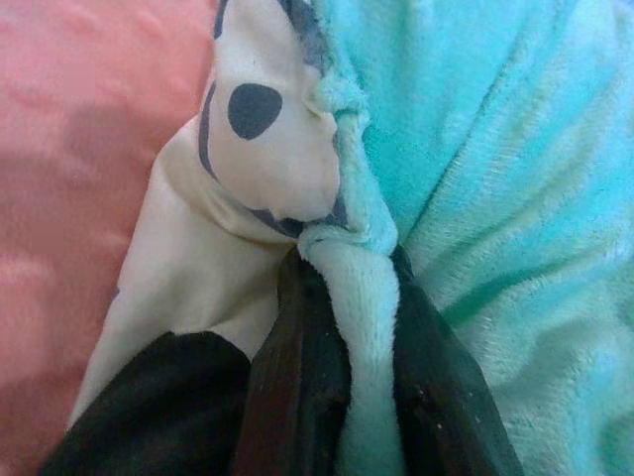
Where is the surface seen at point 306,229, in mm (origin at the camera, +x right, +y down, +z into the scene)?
(-2, -1, 70)

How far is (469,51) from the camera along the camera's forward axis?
7.6cm

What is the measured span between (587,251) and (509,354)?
28 mm

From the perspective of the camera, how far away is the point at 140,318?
0.313ft

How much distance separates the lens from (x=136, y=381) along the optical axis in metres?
0.084

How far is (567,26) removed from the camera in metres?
0.081

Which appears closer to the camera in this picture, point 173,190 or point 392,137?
point 392,137

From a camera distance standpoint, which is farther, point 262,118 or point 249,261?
point 249,261

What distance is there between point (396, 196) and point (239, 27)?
4.5 cm

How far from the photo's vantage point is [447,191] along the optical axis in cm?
8.1

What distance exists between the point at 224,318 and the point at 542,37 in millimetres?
91

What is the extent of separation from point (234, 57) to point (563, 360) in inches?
3.30

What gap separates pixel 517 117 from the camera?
0.081 m

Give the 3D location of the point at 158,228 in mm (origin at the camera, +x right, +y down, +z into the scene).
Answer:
(-42, -2, 103)

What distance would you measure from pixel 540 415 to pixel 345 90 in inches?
2.57

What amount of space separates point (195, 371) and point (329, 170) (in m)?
0.053

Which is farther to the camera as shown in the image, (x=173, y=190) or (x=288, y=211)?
(x=173, y=190)

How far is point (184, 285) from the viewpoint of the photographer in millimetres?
97

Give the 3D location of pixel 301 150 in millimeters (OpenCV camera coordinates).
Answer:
(-3, -15, 68)

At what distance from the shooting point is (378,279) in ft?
0.210

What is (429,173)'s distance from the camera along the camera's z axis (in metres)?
0.081
